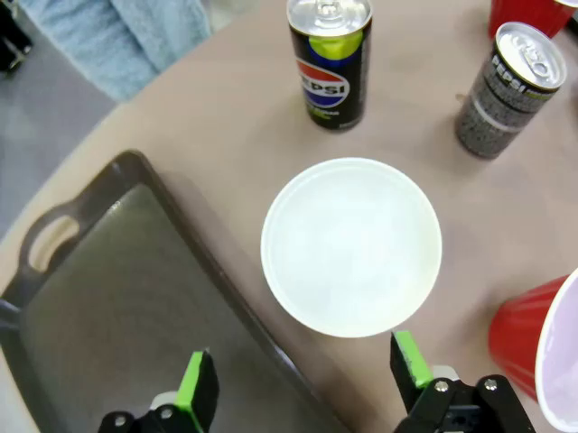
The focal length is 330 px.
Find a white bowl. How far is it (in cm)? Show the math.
Location: (352, 234)
Edge pixels: (261, 247), (441, 247)
Size in pixels = 441 − 261 = 180 px
Physical size ≈ 11.1 cm
Distance = focal length × physical size ÷ size in pixels = 330 × 11.1 ÷ 180 = 20.4 cm
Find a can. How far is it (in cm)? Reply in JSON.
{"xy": [330, 29], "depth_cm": 15.9}
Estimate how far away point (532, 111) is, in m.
0.156
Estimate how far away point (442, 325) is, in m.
0.219
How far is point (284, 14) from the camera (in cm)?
30.6
